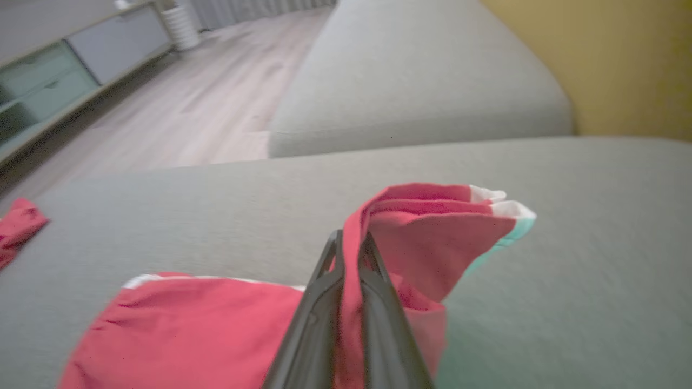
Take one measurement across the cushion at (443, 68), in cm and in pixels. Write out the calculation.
True size ≈ 49.6 cm
Endpoints: (294, 79), (540, 61)
Size in the image = sqrt((540 - 294)^2 + (79 - 61)^2) = 247 px
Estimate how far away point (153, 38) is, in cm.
218.6
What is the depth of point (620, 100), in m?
0.362
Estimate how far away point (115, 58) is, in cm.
186.6
